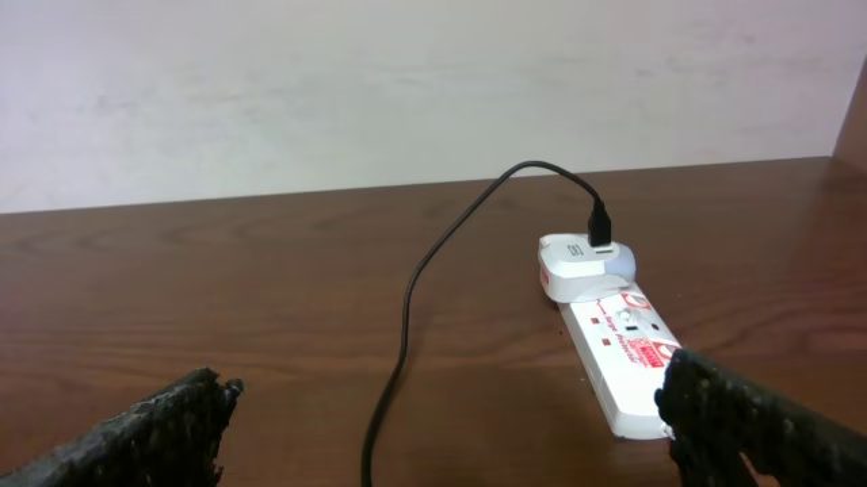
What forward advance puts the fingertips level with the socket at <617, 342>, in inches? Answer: Close to 7.0 inches.
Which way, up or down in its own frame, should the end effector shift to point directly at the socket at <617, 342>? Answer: The gripper should go down.
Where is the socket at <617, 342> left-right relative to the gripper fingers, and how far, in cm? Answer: 12.9 centimeters to the right, approximately.
